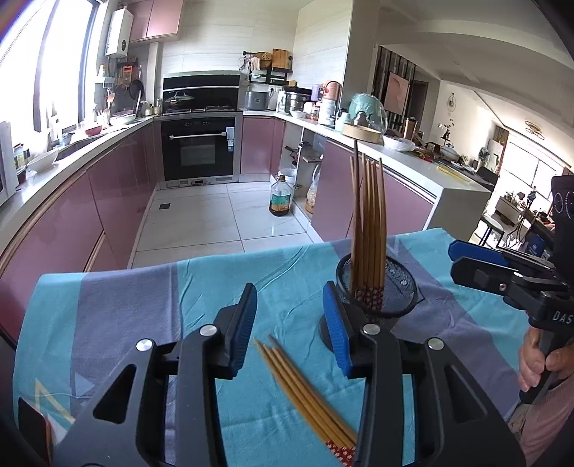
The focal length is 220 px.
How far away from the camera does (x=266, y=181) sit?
240.3cm

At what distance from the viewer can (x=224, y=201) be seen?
195.5 cm

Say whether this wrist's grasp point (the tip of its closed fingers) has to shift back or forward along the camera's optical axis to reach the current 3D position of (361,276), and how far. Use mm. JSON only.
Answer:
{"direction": "forward", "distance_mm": 74}

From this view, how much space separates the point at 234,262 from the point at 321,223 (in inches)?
45.54

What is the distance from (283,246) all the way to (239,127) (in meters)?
1.27

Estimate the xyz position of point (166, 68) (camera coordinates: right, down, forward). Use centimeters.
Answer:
(-136.3, -182.2, 166.8)

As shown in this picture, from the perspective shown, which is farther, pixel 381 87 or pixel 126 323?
pixel 381 87

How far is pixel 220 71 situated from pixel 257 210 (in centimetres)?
163.6

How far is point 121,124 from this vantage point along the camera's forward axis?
3.927 ft

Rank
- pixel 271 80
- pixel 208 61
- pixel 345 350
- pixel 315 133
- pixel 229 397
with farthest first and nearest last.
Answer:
pixel 271 80
pixel 208 61
pixel 315 133
pixel 229 397
pixel 345 350

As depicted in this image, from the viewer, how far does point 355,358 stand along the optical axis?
0.07m

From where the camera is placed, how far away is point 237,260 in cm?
32.4

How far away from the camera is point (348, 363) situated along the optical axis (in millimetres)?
66

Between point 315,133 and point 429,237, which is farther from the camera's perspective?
point 315,133

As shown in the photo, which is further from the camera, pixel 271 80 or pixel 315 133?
pixel 271 80

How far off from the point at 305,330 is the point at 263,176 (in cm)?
224.4

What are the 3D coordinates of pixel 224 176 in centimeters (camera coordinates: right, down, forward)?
(-67.7, -58.1, 221.0)

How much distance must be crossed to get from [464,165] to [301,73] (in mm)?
2014

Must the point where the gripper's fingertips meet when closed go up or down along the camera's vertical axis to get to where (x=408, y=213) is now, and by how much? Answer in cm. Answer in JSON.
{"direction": "up", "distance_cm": 10.2}

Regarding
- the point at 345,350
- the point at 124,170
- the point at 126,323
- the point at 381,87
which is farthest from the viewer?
the point at 381,87

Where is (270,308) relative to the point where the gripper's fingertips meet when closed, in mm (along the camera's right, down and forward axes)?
(-23, 63, 139)

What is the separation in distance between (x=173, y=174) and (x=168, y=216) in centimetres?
58.2

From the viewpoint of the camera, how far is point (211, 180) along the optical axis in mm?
2175

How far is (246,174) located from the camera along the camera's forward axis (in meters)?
2.28

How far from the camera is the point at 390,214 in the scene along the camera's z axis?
834 mm

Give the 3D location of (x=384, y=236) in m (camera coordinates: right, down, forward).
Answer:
(0.096, 0.005, 0.209)

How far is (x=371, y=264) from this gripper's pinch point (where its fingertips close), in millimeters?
112
